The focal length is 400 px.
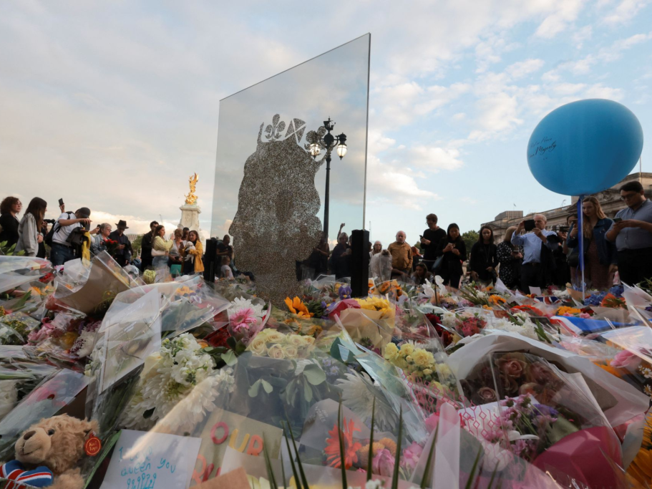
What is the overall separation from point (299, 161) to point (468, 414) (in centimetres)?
289

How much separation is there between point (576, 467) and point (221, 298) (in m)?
1.17

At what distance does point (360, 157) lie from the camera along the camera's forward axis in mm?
3189

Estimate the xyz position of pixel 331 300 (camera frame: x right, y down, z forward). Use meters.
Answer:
(0.03, 0.41, 2.89)

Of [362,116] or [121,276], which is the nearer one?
[121,276]

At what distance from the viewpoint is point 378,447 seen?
0.74 m

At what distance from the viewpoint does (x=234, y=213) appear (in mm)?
4125

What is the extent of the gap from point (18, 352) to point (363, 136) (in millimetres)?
2594

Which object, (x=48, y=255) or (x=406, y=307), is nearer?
(x=406, y=307)

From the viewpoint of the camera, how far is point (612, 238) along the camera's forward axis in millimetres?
4187

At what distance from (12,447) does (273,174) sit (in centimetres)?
292

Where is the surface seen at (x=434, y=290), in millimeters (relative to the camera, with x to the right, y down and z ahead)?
(924, 393, 3436)

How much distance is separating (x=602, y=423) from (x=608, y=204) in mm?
33492

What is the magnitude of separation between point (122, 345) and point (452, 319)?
140 centimetres

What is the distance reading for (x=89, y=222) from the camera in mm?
5630

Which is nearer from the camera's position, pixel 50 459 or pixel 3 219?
pixel 50 459

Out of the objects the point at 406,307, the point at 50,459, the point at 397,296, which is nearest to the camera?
the point at 50,459

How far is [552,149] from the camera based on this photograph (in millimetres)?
4404

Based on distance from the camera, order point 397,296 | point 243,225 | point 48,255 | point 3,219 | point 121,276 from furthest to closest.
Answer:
point 48,255 → point 3,219 → point 243,225 → point 397,296 → point 121,276

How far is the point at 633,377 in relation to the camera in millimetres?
950

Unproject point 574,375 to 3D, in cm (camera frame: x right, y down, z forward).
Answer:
(51, 27, 83)

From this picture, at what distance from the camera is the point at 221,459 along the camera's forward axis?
0.76 metres

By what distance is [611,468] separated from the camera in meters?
0.69
